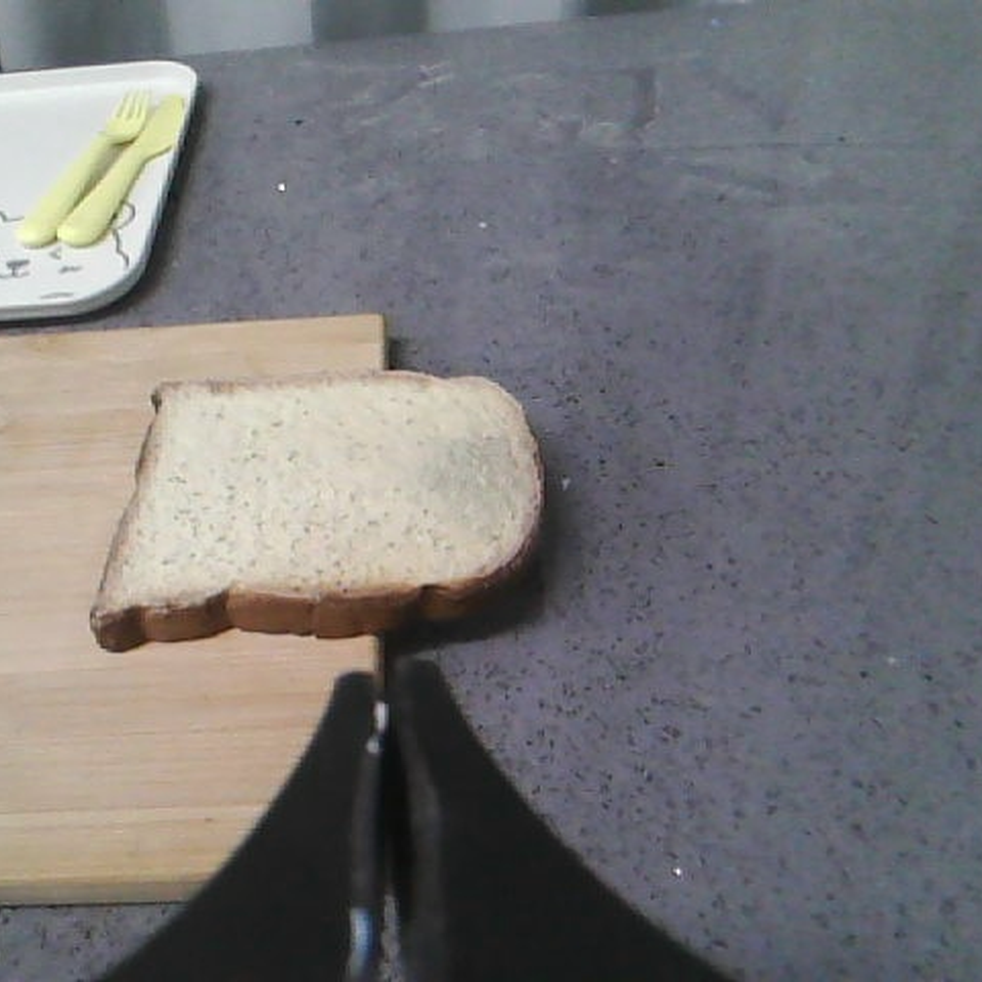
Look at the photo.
### Measure how far the bread is from the gripper's fingertips.
(a) 0.10 m
(b) 0.02 m
(c) 0.21 m
(d) 0.05 m
(c)

